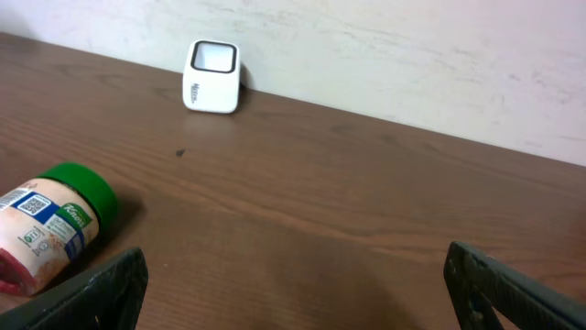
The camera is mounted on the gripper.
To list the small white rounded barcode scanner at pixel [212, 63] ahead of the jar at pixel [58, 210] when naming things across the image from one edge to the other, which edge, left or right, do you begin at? right
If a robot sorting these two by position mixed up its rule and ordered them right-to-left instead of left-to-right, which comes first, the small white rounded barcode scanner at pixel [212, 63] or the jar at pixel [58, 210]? the small white rounded barcode scanner
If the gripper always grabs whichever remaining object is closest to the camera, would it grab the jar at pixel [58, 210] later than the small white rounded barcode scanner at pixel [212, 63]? no
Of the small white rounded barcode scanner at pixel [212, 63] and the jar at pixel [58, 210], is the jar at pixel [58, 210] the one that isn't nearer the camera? no
